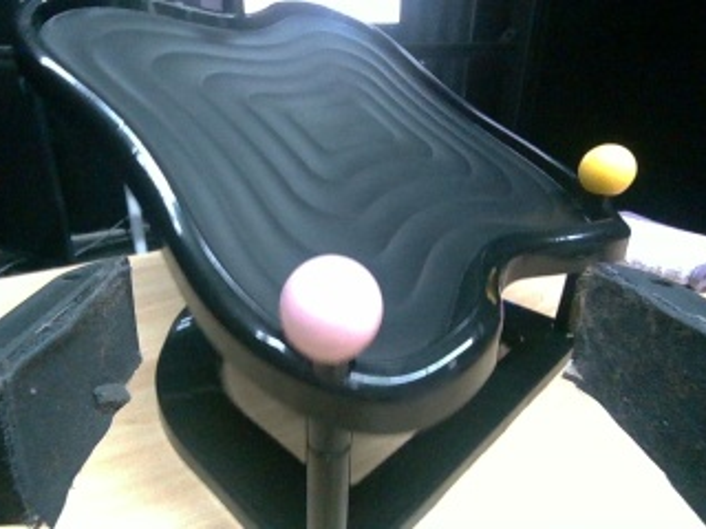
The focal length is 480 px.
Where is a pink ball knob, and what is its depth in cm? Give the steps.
Pixel: (332, 296)
Edge pixels: (293, 346), (368, 271)
Size in the image = √((368 − 293)² + (346 − 271)²) = 106 px
True size ≈ 3.0 cm
Distance = focal length × true size ÷ size in the image = 480 × 3.0 ÷ 106 = 13.6 cm
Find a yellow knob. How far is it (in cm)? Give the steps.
Pixel: (607, 168)
Edge pixels: (589, 152), (626, 189)
Size in the image = √((626 − 589)² + (189 − 152)²) = 52 px
True size ≈ 3.2 cm
Distance = focal length × true size ÷ size in the image = 480 × 3.2 ÷ 52 = 29.5 cm
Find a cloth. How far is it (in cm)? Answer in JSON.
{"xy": [682, 256], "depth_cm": 41.6}
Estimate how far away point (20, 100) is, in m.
1.416
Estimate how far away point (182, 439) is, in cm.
24.9
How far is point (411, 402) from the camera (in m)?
0.149
